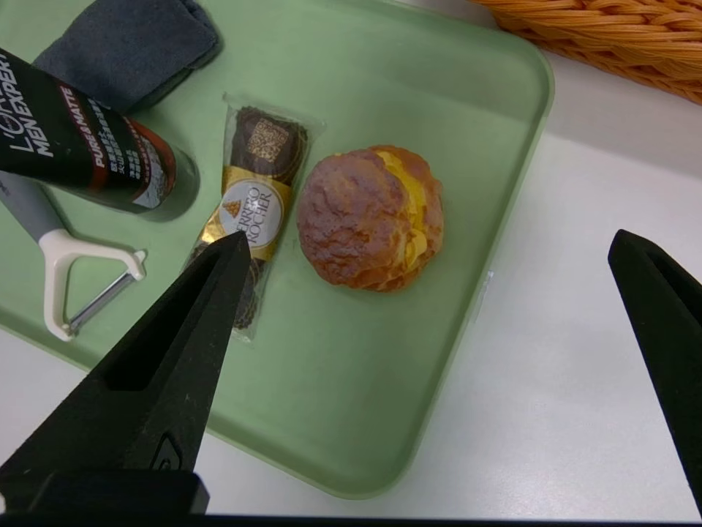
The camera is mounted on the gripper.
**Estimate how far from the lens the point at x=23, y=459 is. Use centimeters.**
6.4 cm.

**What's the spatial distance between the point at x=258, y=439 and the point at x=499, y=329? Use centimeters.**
14.8 cm.

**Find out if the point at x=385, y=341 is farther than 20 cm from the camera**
Yes.

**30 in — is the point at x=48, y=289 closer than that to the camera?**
Yes.

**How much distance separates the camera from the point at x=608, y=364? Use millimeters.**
238 mm.

